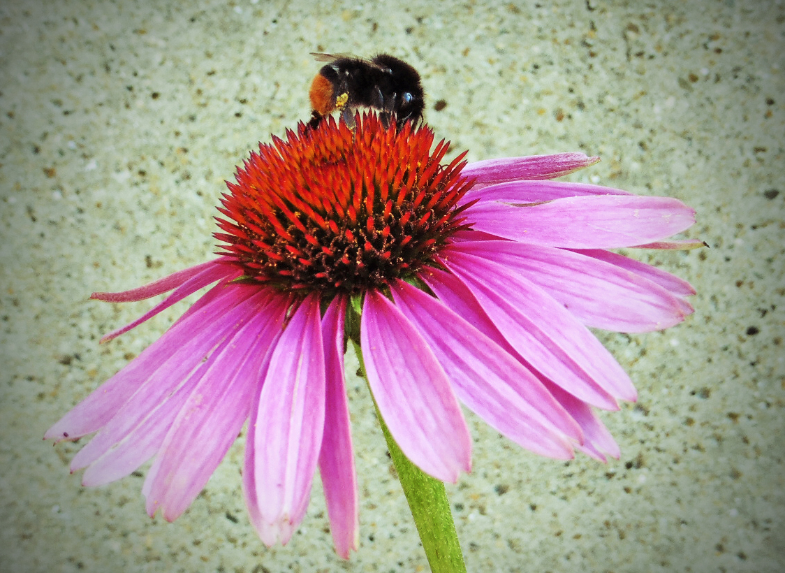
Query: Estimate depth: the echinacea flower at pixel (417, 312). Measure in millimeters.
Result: 87 mm.
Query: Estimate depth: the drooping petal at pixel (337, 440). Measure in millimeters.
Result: 80 mm.
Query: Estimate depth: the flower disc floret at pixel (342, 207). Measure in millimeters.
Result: 94 mm.
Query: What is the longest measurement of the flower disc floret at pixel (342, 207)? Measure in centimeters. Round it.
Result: 4 cm.
